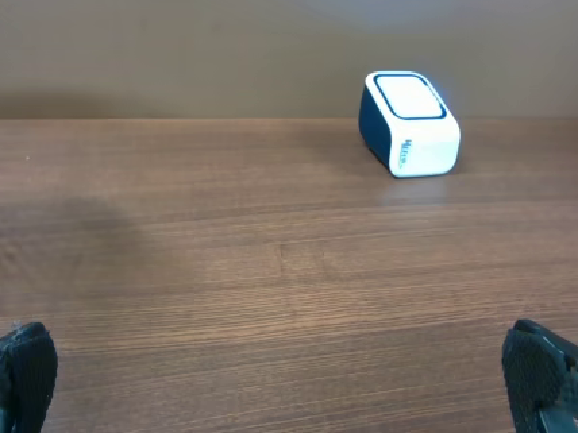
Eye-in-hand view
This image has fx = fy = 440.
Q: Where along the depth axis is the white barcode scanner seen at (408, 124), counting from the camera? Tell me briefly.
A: Approximately 47.9 cm.
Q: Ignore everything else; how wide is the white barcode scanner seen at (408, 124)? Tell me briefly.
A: Around 11.3 cm, I'd say.
